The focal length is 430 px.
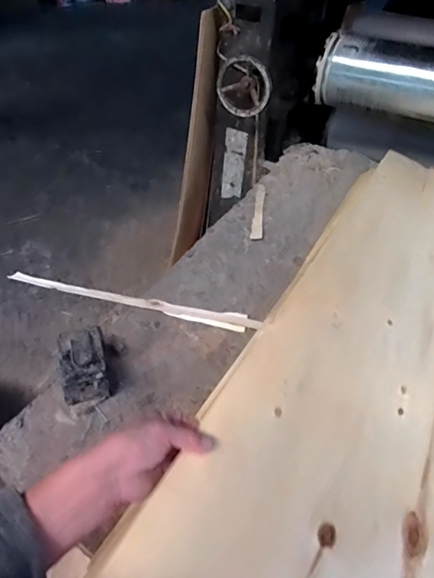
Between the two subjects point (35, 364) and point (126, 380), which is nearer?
point (126, 380)

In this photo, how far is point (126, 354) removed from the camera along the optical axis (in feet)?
2.504

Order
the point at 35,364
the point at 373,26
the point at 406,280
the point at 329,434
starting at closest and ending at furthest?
the point at 329,434 → the point at 406,280 → the point at 373,26 → the point at 35,364

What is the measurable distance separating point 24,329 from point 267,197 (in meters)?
1.183

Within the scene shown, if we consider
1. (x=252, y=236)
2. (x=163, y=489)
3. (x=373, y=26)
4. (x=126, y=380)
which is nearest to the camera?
(x=163, y=489)

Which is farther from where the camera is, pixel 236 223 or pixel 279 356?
pixel 236 223

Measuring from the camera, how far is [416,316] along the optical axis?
2.477ft

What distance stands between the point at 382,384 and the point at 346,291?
15.1 centimetres

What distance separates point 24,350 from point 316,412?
1.475 meters

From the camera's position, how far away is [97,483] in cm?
39.0

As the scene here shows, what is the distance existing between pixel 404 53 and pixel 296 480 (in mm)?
1118

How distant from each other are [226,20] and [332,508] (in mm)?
1106

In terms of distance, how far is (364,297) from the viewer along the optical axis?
2.388 ft

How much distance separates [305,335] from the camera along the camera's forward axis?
0.611 m

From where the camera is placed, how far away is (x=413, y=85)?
1.112 meters

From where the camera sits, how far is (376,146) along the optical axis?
1447 mm

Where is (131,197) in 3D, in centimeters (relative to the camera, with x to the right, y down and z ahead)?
(-50.4, -54.1, 243.7)

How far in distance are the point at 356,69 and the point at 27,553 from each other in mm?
1257

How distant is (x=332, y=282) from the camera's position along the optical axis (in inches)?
27.59

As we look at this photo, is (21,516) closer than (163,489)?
Yes

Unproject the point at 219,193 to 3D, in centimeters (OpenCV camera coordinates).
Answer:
(0.7, -33.2, 143.9)

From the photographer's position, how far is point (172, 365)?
0.760 meters

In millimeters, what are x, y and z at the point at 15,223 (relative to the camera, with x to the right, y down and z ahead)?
(-1097, -361, 2234)
